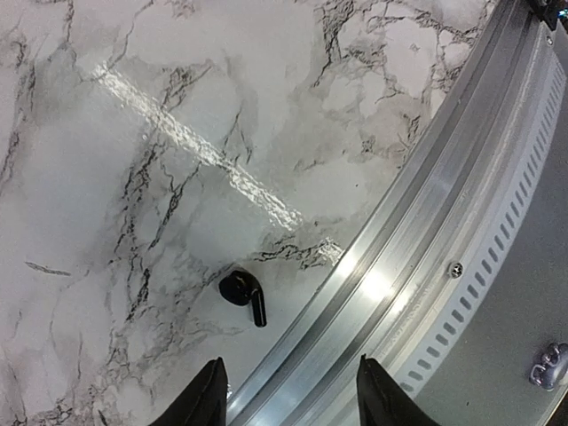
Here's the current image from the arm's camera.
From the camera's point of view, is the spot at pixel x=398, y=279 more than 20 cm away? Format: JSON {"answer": false}
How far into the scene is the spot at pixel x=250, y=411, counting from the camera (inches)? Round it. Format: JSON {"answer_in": 6}
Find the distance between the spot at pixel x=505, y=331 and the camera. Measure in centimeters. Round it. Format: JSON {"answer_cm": 21}
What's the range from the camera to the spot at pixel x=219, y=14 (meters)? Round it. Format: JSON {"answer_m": 0.12}
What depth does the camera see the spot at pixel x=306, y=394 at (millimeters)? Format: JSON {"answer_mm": 161}
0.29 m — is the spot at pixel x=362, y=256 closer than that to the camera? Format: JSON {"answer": true}
